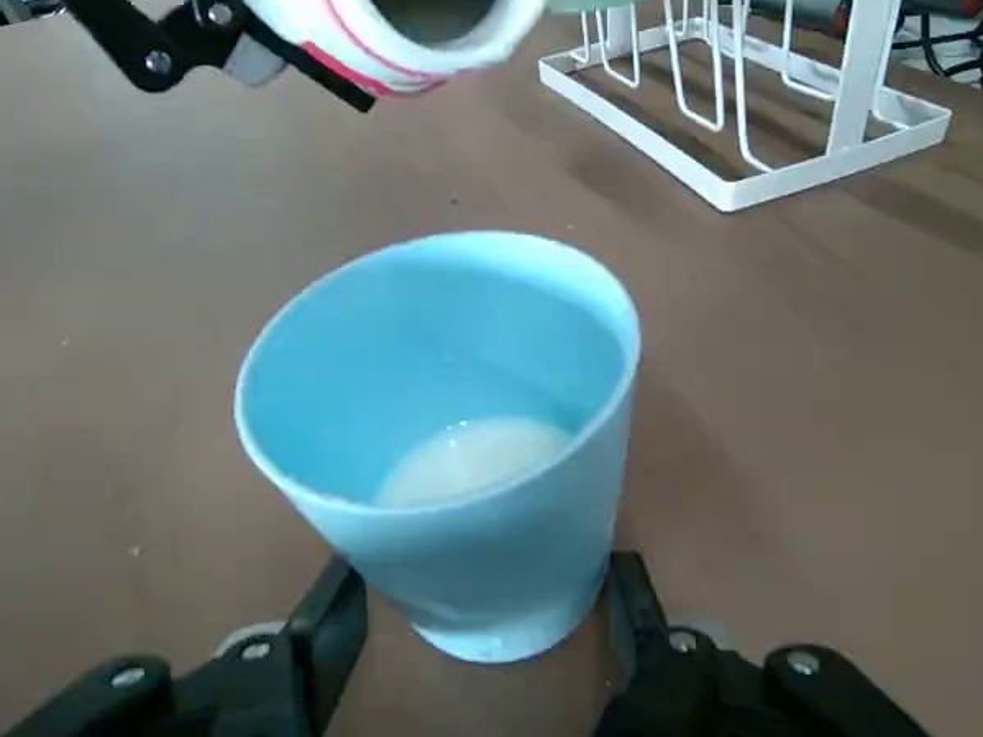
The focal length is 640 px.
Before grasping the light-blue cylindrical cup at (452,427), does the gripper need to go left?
Yes.
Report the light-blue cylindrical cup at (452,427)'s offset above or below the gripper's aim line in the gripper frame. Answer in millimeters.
up by 30
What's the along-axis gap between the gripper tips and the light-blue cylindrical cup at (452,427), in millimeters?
26
